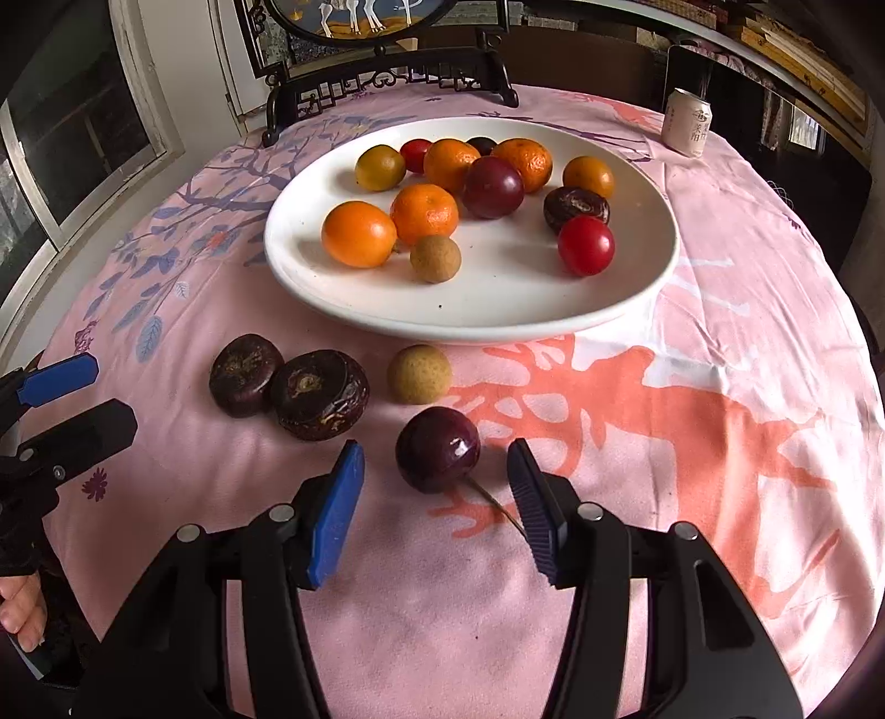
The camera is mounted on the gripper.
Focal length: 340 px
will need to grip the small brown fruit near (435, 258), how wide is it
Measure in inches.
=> Looks like 1.0 inches.
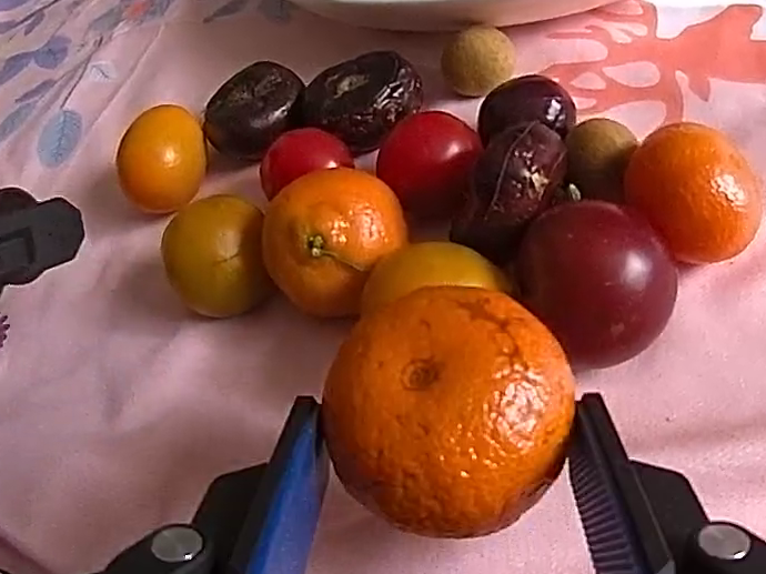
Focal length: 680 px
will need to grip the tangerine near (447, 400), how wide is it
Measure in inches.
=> Looks like 1.6 inches.
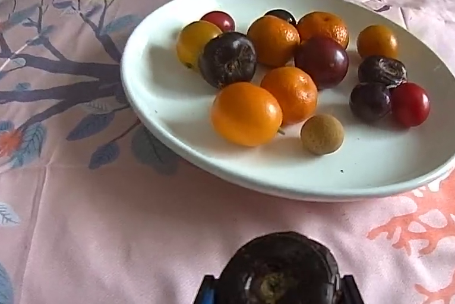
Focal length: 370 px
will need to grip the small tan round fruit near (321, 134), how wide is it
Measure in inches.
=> Looks like 1.0 inches.
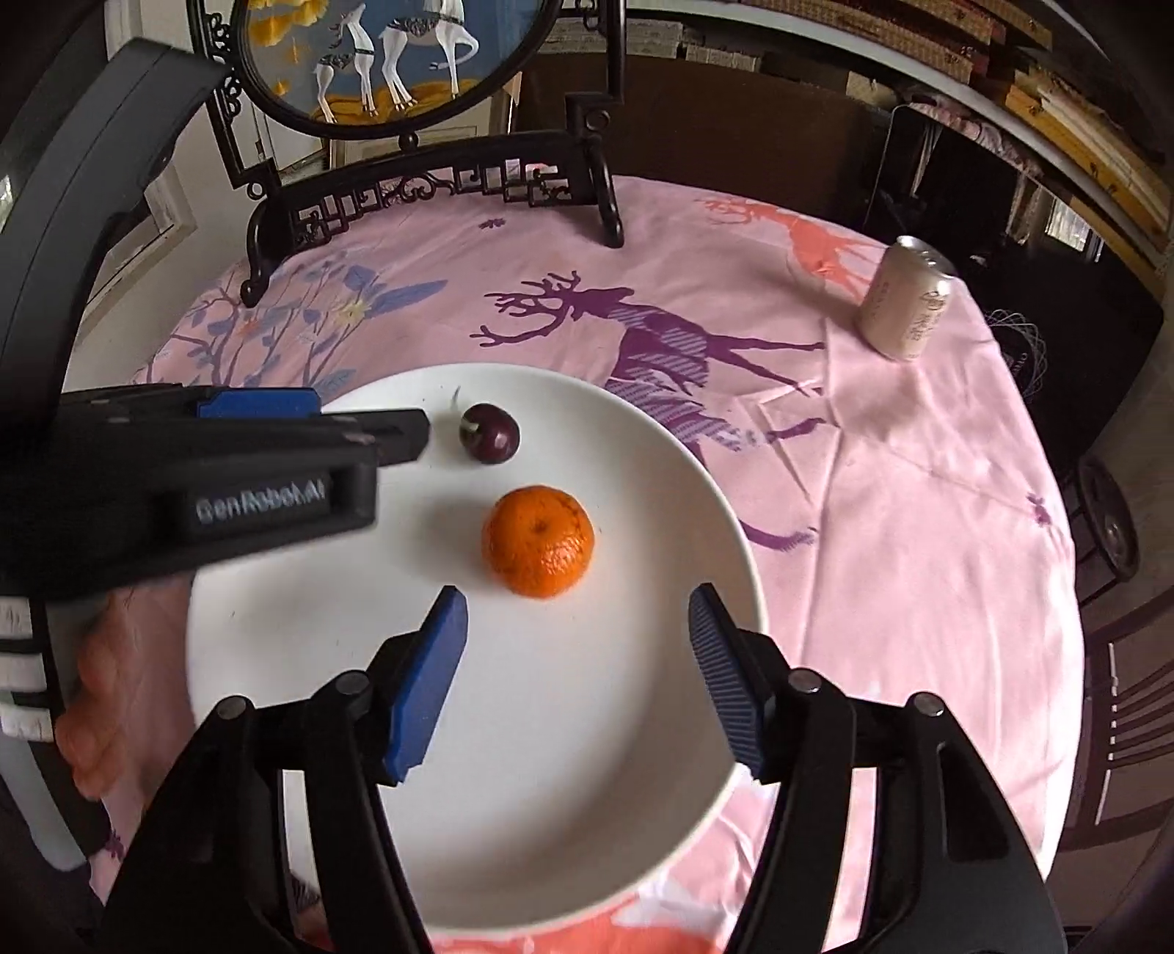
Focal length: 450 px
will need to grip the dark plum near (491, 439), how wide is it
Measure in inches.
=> Looks like 1.1 inches.
